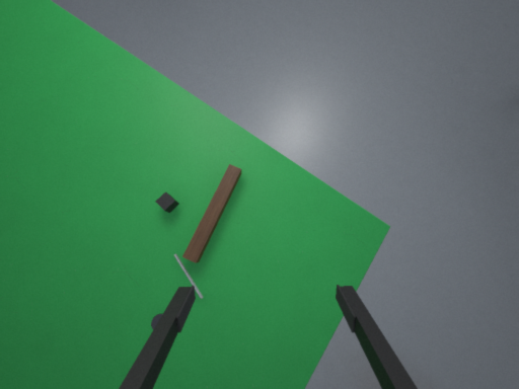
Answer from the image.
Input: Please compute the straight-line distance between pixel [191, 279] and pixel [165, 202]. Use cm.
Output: 10.4 centimeters
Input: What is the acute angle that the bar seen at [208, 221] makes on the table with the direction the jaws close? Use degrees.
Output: 67 degrees
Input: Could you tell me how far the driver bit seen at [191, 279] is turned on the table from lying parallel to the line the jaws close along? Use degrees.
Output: 54 degrees
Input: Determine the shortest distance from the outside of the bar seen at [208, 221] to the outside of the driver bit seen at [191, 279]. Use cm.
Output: 0.8 centimeters
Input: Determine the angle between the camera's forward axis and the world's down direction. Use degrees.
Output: 16 degrees
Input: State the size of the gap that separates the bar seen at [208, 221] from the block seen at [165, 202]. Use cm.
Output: 4.2 centimeters
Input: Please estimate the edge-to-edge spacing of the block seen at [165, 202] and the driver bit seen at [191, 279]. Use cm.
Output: 5.6 centimeters
